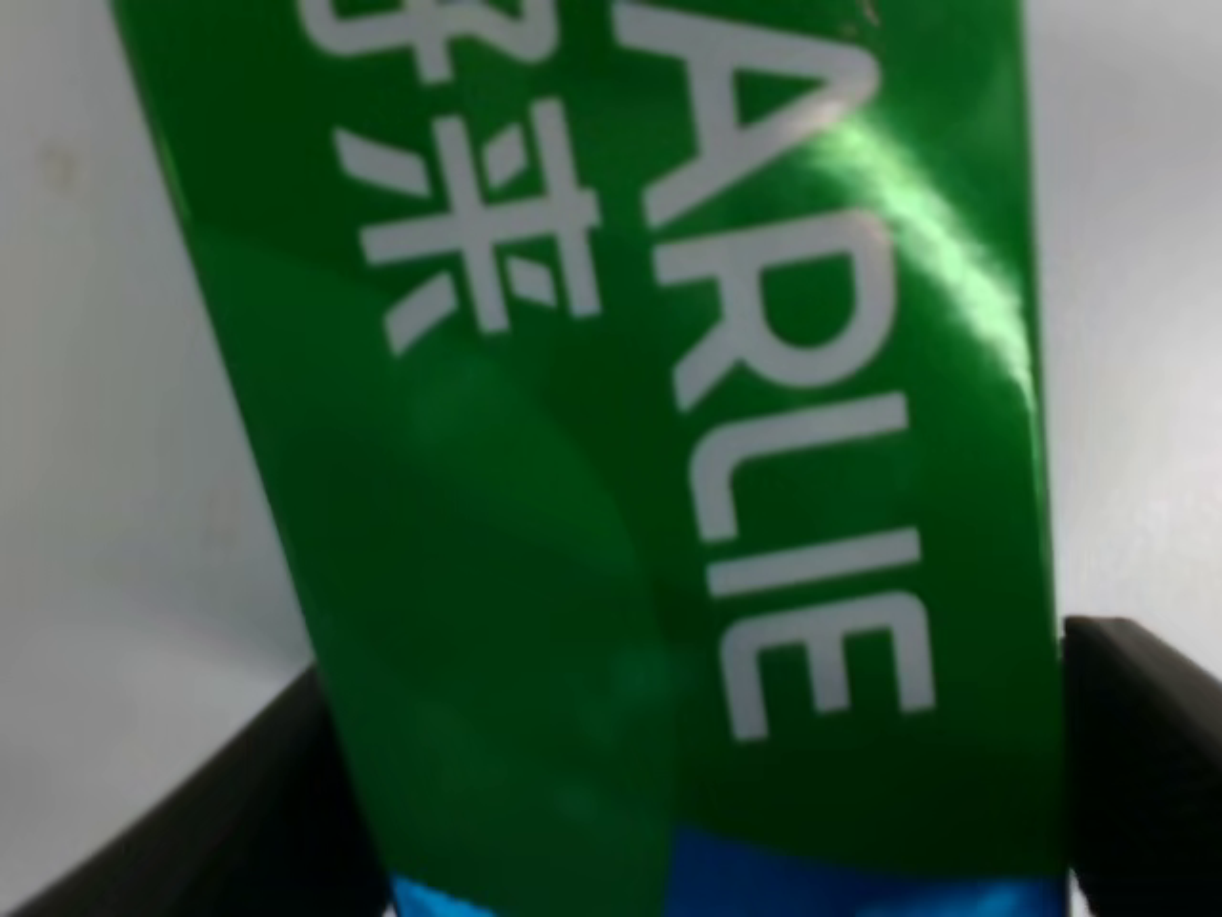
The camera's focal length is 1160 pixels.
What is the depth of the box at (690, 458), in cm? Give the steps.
Real size ≈ 5.7 cm
Opposite edges: (256, 458), (1043, 458)
Size in the image = 1043 - 256 = 787 px
Distance from the camera = focal length * real size / size in the image = 1160 * 5.7 / 787 = 8.4 cm
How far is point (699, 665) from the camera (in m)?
0.089
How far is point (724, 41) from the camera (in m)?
0.077
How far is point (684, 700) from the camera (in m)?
0.090
